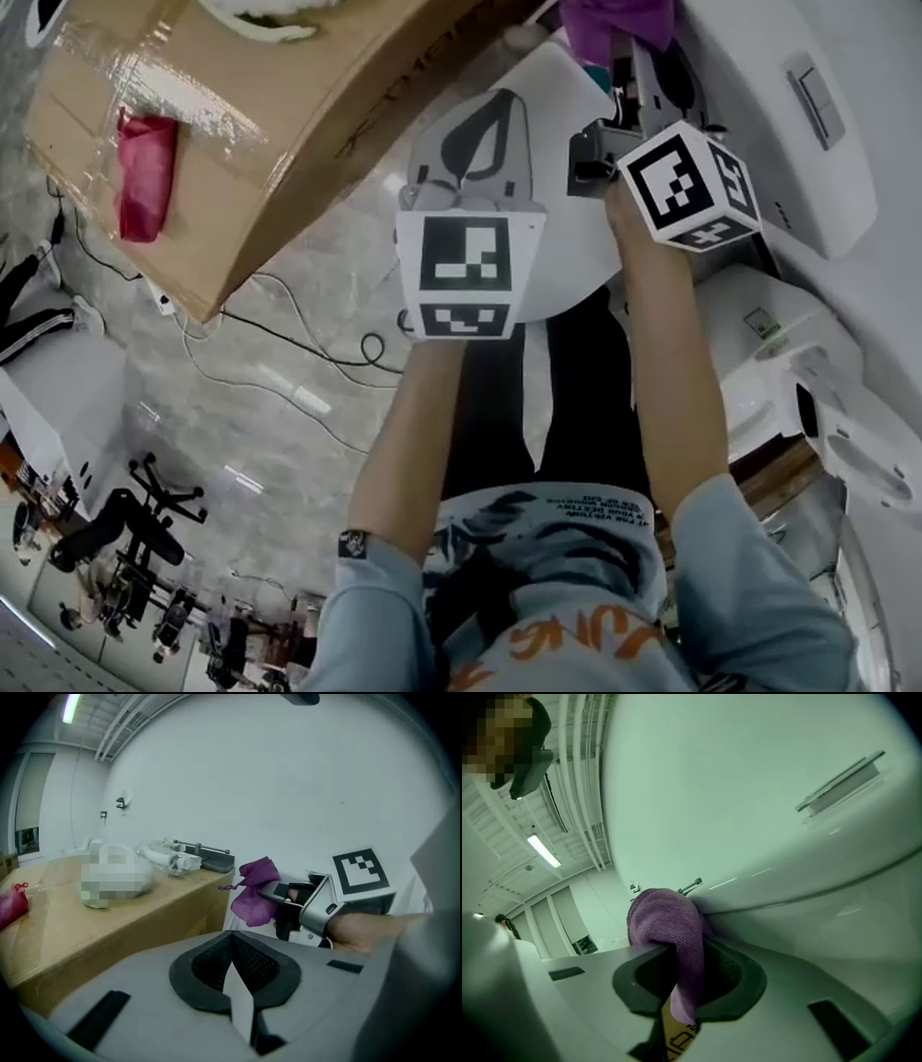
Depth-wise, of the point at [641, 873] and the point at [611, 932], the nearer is the point at [641, 873].
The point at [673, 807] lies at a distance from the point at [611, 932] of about 3638mm.
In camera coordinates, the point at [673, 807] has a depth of 399mm.
